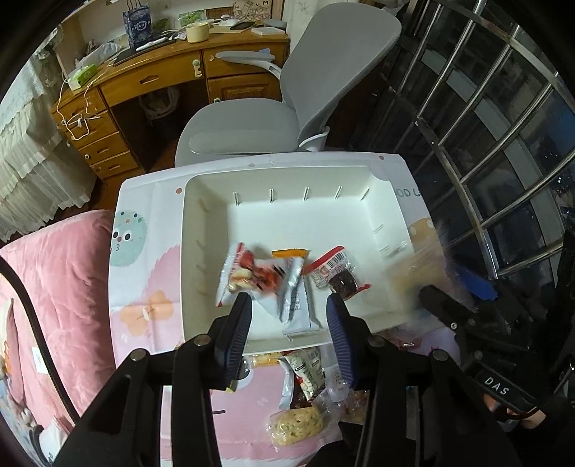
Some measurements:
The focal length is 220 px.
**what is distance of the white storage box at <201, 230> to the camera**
13.1 in.

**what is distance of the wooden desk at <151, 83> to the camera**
24.5 in.

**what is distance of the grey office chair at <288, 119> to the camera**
29.0 in.

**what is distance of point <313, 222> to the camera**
15.0 in.

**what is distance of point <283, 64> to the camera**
27.6 in.

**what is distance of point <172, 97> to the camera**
39.2 in.

